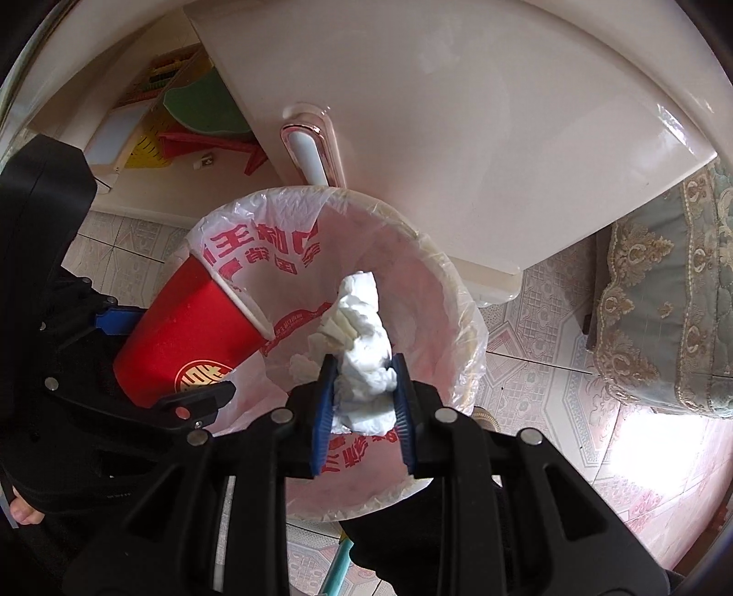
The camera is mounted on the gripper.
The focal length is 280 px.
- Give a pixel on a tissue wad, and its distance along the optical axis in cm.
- [366, 362], 10.1cm
